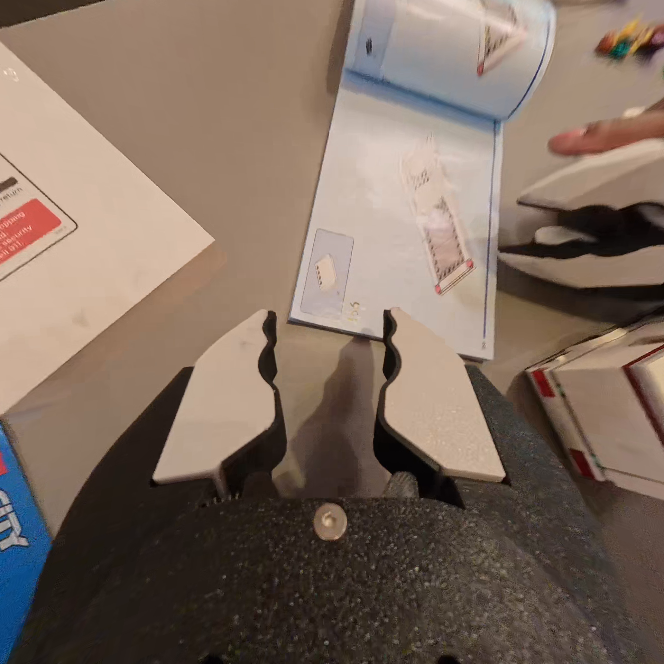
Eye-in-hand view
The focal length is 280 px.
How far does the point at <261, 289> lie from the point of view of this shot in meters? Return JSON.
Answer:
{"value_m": 0.162}
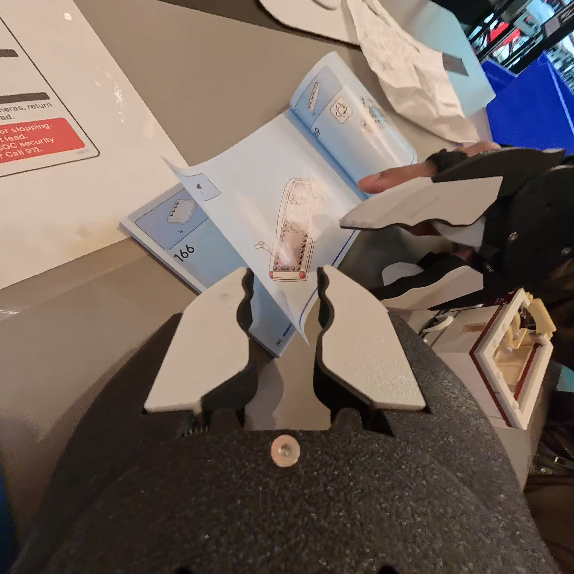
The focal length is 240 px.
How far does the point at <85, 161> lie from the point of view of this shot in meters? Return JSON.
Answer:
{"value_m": 0.141}
